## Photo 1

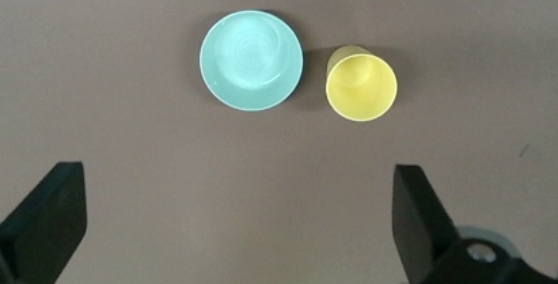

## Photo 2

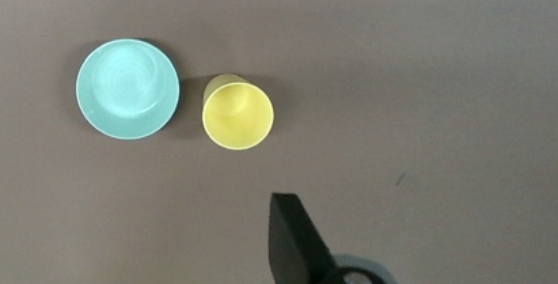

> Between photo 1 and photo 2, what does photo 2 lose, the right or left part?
left
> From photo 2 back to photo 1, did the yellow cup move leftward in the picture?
no
